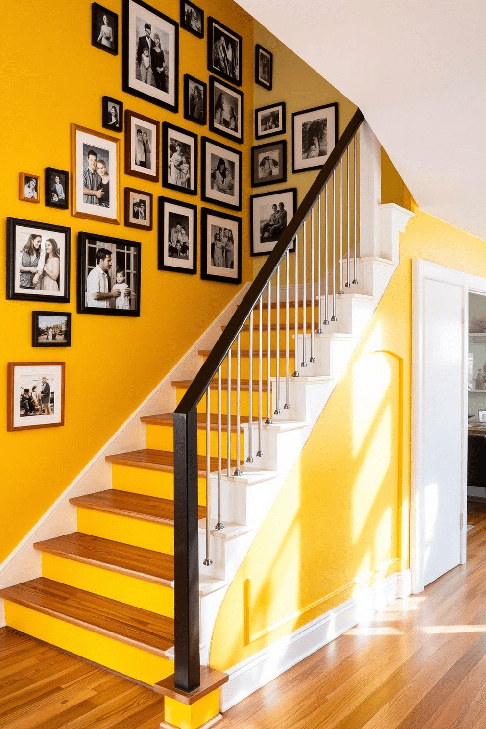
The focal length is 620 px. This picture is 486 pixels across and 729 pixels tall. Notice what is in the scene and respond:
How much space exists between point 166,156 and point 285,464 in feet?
7.86

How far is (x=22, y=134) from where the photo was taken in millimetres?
3314

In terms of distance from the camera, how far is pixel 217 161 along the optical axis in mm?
4719

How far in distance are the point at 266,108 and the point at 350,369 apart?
2730mm

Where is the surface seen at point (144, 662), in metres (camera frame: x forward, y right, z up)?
(2.66, -0.42, -1.28)

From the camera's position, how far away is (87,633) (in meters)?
2.84

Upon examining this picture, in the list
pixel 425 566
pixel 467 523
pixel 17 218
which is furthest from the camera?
pixel 467 523

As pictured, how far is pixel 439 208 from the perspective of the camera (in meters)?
4.03

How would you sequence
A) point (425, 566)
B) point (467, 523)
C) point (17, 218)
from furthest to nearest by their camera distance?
point (467, 523) > point (425, 566) > point (17, 218)

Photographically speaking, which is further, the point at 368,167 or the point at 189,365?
the point at 189,365

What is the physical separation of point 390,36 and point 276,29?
0.46m

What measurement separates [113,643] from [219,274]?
110 inches

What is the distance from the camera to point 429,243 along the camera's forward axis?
164 inches

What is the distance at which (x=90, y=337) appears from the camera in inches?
145

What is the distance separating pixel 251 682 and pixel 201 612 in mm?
523

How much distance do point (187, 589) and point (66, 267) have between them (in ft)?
6.54

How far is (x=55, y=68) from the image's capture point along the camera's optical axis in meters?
3.50

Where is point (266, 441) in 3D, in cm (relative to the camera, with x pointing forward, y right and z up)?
(293, 11, -36)

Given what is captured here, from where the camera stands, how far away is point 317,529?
10.4 feet

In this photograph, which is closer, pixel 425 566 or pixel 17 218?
pixel 17 218

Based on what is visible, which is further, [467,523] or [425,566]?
[467,523]

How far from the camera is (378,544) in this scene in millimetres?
3744

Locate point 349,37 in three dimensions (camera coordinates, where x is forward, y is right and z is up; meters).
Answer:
(2.54, 0.44, 1.34)
